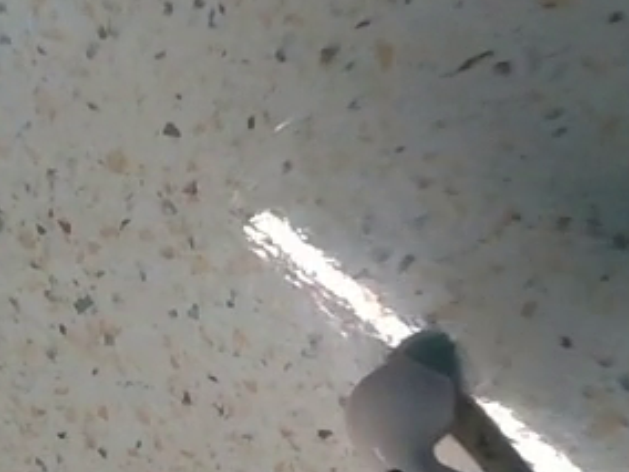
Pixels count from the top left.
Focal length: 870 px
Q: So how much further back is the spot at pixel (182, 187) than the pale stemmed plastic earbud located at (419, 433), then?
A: 0.020m.
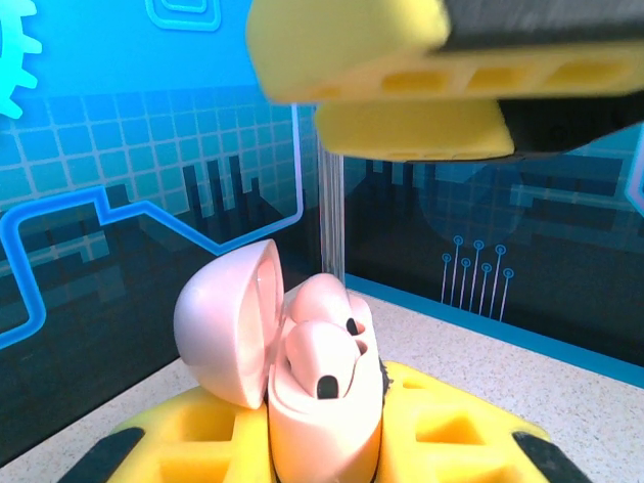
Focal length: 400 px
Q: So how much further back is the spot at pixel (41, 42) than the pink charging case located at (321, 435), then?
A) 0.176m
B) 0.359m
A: B) 0.359m
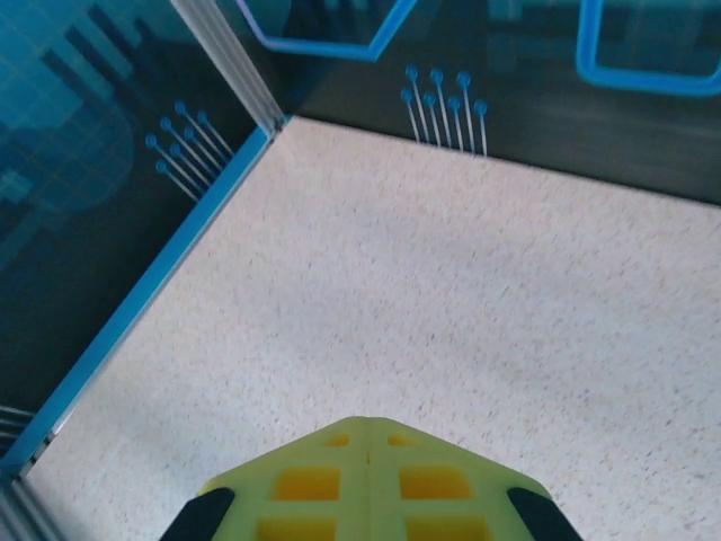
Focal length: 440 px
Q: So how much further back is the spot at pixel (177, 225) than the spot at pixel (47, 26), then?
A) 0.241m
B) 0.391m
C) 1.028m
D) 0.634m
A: A) 0.241m
